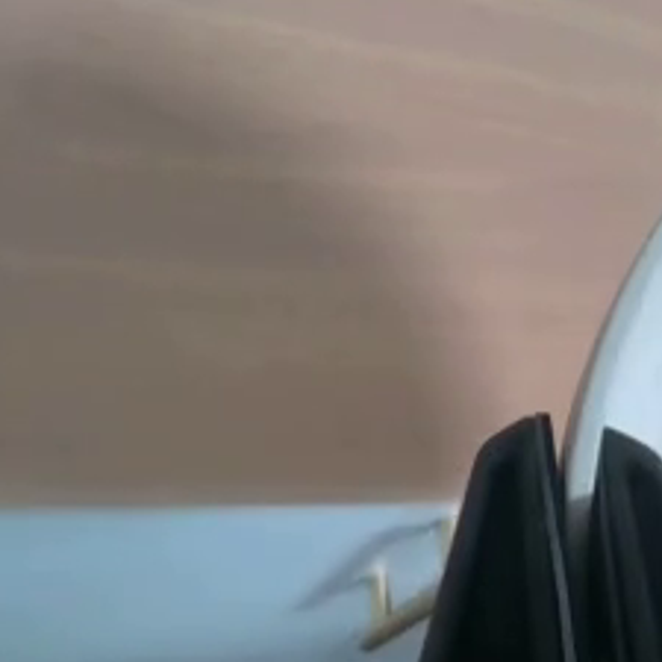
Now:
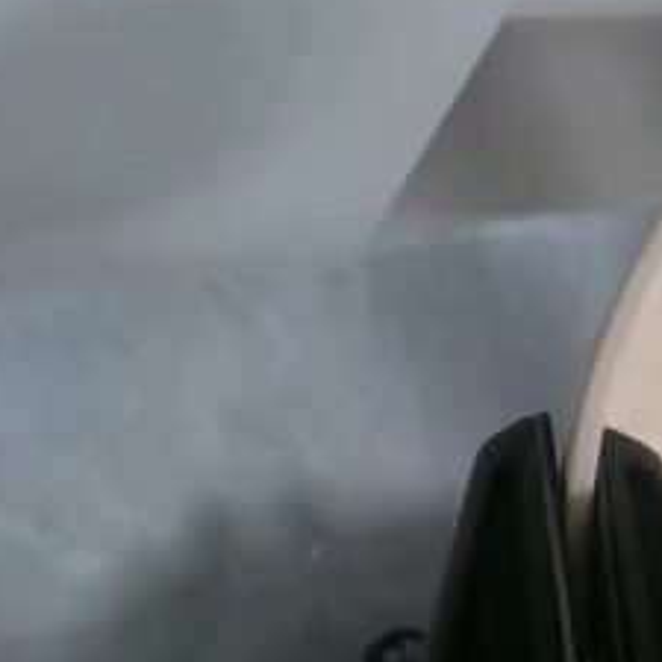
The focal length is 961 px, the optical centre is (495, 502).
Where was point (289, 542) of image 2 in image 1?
out of view
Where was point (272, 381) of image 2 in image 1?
out of view
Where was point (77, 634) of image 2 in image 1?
out of view
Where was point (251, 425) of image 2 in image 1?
out of view
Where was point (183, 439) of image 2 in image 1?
out of view
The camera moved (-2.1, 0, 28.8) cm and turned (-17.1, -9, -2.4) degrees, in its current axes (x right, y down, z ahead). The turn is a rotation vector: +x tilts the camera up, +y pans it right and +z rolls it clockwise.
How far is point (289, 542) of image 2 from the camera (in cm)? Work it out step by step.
Match in image 1: out of view, so can't triangulate
Depth: about 70.9 cm
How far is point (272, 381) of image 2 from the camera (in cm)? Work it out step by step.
Match in image 1: out of view, so can't triangulate
Depth: about 70.3 cm
